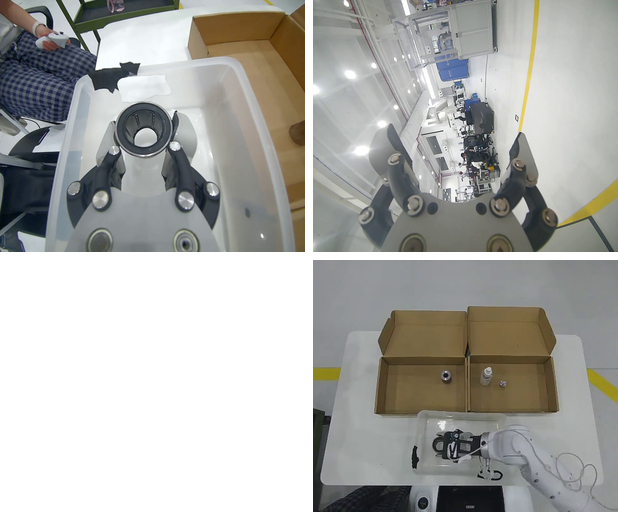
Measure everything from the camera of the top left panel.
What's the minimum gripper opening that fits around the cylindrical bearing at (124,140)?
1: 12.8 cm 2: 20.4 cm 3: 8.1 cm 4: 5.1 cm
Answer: 4
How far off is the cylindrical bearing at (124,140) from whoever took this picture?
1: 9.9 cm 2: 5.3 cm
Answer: 1
